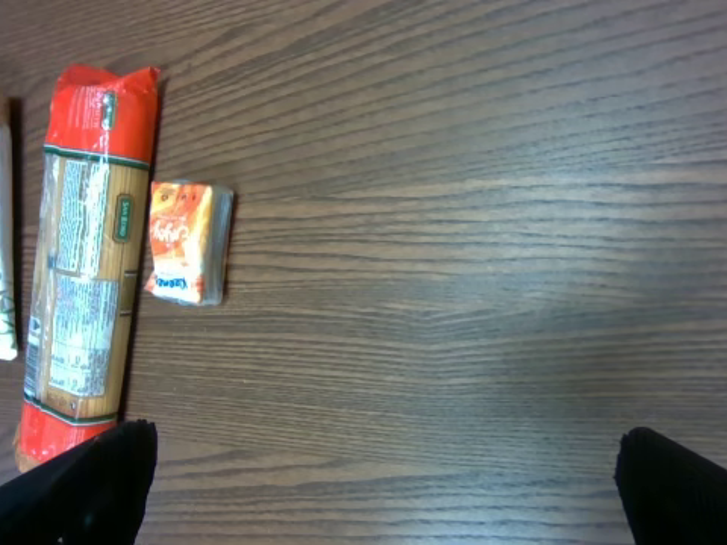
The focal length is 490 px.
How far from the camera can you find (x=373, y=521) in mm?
299

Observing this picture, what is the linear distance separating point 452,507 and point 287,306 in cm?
15.6

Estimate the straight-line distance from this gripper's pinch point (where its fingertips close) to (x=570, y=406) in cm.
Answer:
19.6

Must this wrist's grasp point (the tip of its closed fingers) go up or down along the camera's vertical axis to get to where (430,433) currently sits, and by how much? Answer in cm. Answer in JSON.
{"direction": "down", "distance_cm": 5.9}

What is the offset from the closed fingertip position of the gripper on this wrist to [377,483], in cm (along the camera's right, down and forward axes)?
(0.5, 9.4, 20.2)

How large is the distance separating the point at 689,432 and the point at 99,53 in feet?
1.509

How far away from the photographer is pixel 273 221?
323mm

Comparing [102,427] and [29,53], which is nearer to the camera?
[102,427]

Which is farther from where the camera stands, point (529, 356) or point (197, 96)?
point (197, 96)

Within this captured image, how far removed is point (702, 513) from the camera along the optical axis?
0.068 metres

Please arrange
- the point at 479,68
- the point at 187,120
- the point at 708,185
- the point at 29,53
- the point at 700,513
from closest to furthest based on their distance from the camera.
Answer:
the point at 700,513 → the point at 708,185 → the point at 479,68 → the point at 187,120 → the point at 29,53

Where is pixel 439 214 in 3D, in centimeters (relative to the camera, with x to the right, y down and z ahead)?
(4.4, -3.3, 28.1)

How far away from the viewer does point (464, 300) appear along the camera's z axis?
27.6 cm

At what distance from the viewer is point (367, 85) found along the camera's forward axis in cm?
29.7

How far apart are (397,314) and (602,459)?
0.439ft

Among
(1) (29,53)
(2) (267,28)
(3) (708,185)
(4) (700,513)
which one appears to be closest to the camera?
(4) (700,513)

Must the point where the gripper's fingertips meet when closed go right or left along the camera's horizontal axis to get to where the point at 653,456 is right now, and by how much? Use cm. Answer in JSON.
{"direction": "right", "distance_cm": 4.5}

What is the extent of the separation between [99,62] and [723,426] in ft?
1.530

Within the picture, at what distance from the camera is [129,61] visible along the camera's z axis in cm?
36.7

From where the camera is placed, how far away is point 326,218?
30.8 cm

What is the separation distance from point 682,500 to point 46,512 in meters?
0.092

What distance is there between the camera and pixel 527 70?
26.1cm

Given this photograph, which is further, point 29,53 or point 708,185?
point 29,53

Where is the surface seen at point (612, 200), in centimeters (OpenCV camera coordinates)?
(12.9, -3.7, 24.6)

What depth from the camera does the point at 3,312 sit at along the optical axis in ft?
1.323

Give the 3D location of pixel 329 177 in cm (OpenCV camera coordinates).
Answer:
(-2.1, -5.9, 30.7)

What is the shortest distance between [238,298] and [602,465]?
23.9 centimetres
